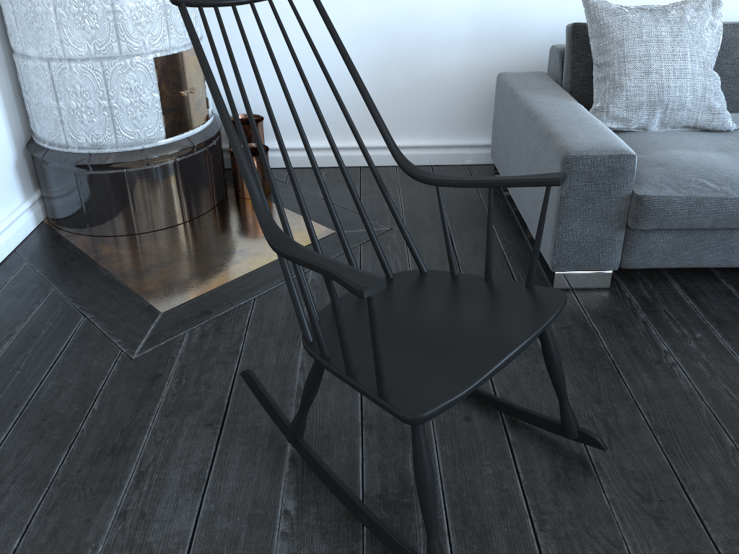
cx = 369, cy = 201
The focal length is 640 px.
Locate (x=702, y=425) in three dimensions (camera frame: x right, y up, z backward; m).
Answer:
(0.80, -0.54, -1.54)

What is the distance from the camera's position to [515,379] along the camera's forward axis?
1.69 meters

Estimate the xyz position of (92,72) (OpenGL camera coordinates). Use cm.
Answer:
(-97, 45, -222)

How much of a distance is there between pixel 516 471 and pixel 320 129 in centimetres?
194

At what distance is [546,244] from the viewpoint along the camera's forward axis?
2.06 m

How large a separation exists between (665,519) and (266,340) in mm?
1095

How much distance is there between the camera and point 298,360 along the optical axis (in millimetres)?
1779

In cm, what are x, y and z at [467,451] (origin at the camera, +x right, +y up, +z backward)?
(23, -58, -147)

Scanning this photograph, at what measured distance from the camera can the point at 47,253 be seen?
2349 millimetres

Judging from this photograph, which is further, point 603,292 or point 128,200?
point 128,200

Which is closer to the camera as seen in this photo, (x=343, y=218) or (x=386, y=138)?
(x=386, y=138)

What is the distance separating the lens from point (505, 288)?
141cm

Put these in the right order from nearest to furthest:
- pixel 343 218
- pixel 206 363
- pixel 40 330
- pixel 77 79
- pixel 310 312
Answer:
pixel 310 312 < pixel 206 363 < pixel 40 330 < pixel 77 79 < pixel 343 218

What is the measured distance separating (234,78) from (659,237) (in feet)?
6.28

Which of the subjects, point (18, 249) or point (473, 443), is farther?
point (18, 249)

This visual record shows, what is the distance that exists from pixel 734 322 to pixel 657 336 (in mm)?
264

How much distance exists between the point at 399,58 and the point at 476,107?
0.43 m

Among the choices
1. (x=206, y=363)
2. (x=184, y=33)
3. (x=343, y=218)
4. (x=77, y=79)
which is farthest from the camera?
(x=343, y=218)

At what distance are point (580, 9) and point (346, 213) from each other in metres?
1.38

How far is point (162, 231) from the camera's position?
2495 mm

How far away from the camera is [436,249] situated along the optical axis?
92.3 inches

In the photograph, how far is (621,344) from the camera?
5.98 feet

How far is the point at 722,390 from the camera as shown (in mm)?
1646
